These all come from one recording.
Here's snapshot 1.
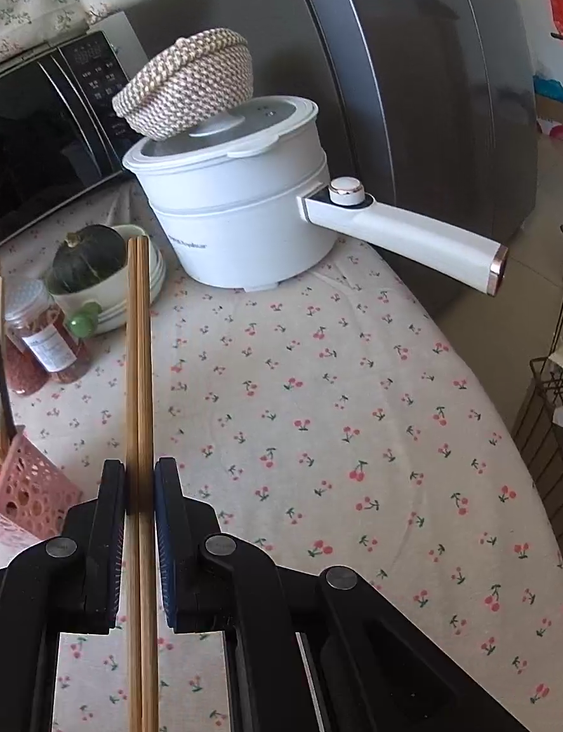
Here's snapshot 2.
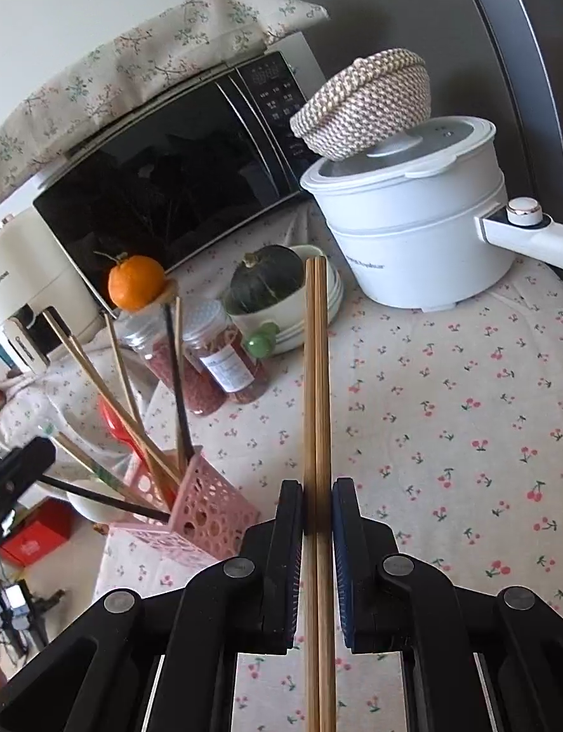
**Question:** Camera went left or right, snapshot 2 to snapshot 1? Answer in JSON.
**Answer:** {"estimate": "right"}

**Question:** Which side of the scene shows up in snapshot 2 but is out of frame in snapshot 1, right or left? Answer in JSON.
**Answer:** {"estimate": "left"}

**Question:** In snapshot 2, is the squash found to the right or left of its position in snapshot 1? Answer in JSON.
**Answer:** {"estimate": "right"}

